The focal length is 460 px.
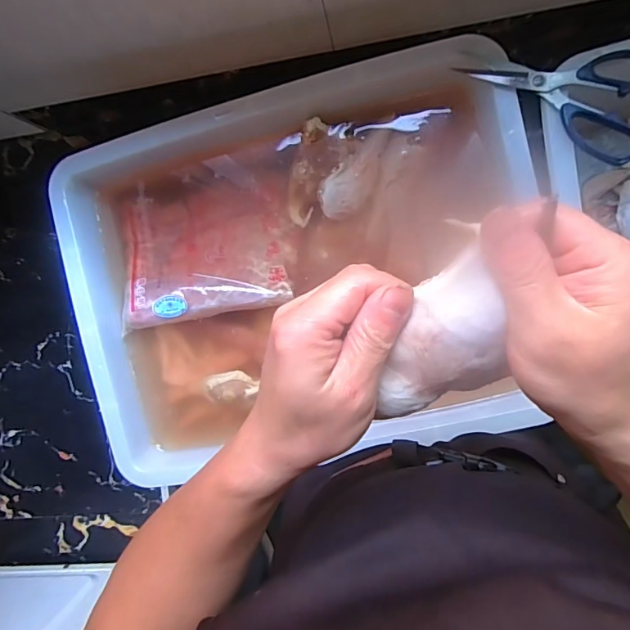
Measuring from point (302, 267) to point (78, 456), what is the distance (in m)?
0.45

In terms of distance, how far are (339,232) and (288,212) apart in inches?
2.55

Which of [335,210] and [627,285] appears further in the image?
[335,210]

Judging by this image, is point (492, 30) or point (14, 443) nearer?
point (492, 30)

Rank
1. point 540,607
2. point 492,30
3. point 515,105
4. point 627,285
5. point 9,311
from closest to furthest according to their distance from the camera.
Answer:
point 627,285, point 540,607, point 515,105, point 492,30, point 9,311

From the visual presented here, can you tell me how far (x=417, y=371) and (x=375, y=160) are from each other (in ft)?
1.12

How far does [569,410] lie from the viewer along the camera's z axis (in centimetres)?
21.0

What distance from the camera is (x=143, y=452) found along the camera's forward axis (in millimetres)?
539

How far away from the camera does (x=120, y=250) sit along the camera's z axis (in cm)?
54.8

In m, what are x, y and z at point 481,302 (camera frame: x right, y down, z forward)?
(0.078, -0.006, 0.217)

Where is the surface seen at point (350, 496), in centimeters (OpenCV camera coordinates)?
(2.8, 14.1, 36.0)

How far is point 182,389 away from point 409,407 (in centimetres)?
41.6

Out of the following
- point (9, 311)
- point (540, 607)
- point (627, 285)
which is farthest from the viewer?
point (9, 311)

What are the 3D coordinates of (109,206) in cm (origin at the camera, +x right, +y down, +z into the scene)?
(-24.1, -12.7, 54.0)

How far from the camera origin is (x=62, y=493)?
2.238ft

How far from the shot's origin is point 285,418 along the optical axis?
23.0 cm

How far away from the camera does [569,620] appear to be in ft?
0.70

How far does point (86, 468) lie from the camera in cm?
68.1

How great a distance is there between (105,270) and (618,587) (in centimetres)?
53.7

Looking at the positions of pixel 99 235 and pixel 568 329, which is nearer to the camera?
pixel 568 329

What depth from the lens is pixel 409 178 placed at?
50.8 cm

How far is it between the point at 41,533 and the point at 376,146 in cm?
71.8

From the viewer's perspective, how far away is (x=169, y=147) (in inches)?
20.22
